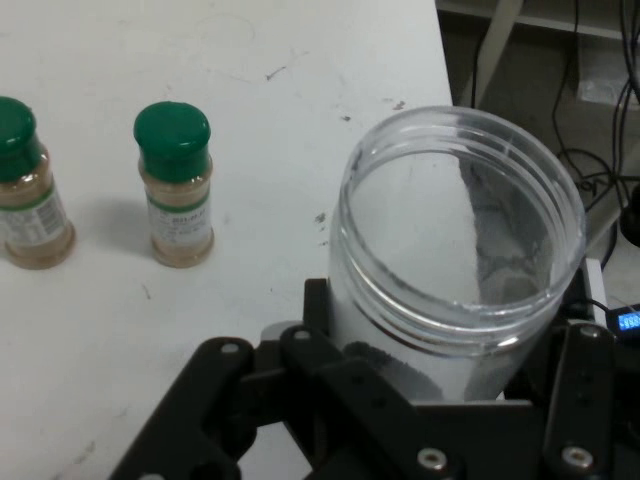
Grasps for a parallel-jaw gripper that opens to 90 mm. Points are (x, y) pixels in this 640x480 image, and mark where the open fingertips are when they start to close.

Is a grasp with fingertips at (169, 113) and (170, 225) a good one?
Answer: Yes

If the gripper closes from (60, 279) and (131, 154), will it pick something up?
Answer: No

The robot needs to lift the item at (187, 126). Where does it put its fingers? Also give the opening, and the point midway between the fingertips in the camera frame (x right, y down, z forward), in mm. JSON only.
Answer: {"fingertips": [[116, 171], [233, 164]], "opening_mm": 59, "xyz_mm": [-75, -37, 315]}

